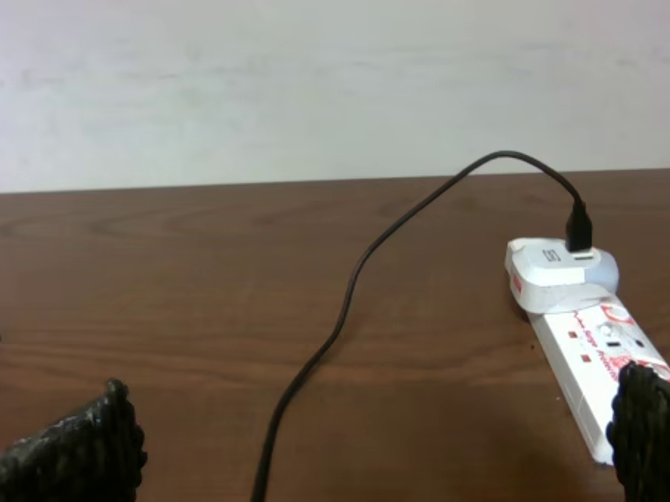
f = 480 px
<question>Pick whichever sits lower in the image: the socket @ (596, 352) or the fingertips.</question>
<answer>the fingertips</answer>
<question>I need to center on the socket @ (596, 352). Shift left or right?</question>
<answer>right</answer>
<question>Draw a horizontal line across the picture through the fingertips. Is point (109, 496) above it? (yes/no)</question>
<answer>no</answer>
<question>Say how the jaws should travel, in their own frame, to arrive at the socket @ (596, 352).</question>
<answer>right 14.7cm / down 11.1cm / forward 17.7cm</answer>
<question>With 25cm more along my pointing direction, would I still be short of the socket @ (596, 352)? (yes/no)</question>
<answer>no</answer>
